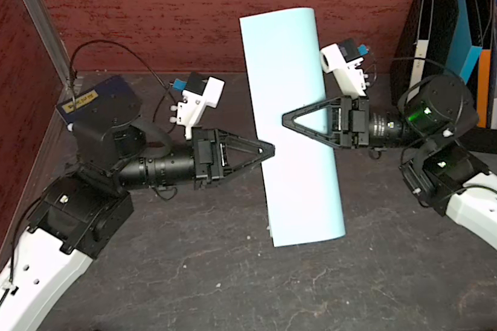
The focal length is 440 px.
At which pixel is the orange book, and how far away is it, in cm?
(483, 89), 93.7 cm
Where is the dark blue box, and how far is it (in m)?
(110, 107), 0.466 m
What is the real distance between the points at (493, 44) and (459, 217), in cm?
50.7
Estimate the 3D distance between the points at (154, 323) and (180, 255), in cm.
13.4
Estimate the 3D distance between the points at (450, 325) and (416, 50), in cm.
53.6
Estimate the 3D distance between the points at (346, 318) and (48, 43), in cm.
97.4
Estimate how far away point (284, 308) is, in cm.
83.9
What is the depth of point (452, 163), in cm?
55.4
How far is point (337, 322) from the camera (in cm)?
82.5
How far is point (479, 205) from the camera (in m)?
0.509
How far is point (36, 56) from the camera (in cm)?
111.5
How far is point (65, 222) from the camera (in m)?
0.451
